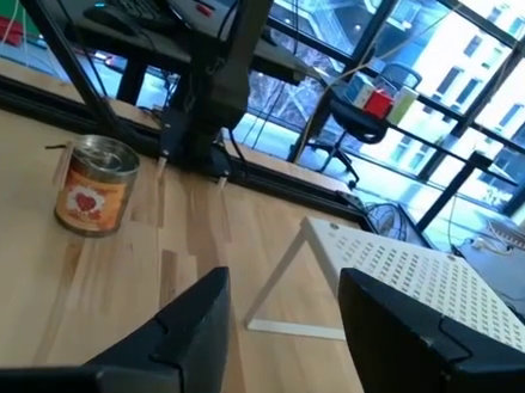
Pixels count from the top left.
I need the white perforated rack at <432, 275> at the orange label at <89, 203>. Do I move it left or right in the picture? left
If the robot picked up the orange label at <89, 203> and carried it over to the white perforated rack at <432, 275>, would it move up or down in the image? down
